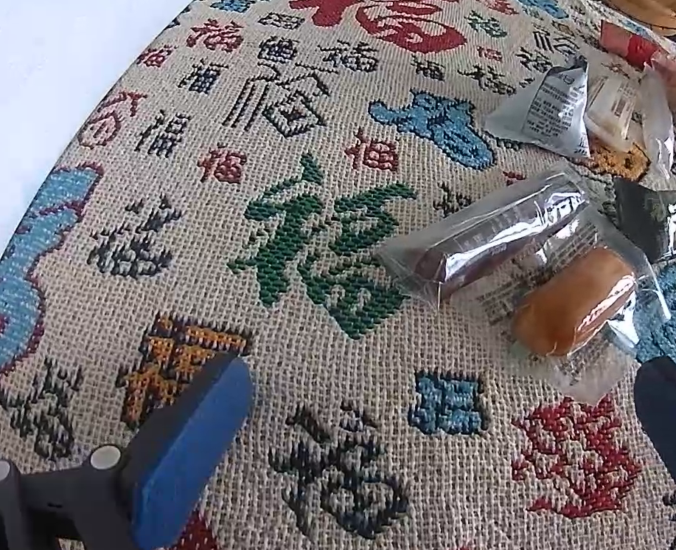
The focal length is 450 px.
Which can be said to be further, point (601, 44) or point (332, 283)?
point (601, 44)

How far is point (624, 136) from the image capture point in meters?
0.215

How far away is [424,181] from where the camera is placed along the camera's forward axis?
182 mm

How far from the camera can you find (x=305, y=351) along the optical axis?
134mm

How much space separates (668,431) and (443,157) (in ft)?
0.490

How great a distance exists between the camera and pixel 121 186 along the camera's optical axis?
6.17 inches

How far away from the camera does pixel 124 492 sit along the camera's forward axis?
6.6cm

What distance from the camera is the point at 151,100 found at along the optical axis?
0.185 m

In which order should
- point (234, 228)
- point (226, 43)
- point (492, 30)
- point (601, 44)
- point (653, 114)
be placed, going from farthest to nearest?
point (601, 44) → point (492, 30) → point (653, 114) → point (226, 43) → point (234, 228)

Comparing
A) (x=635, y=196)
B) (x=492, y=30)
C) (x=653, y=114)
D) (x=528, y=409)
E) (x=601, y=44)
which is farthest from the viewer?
(x=601, y=44)

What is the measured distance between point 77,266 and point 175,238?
0.037 metres

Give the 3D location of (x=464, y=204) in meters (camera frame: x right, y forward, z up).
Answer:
(0.051, 0.179, 0.029)

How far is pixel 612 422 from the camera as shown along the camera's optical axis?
0.429 feet

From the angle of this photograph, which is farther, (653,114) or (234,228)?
(653,114)

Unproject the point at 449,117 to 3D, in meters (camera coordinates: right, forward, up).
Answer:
(0.054, 0.213, 0.078)

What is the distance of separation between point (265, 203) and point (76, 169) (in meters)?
0.081

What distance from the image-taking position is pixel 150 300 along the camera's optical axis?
135 millimetres

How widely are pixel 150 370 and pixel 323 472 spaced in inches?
2.19

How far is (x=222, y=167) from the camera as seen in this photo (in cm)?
17.0

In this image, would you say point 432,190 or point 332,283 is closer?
point 332,283

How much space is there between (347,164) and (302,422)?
0.343ft

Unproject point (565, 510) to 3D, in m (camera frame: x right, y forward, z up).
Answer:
(0.064, 0.113, -0.074)

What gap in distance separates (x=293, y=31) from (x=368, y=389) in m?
0.202
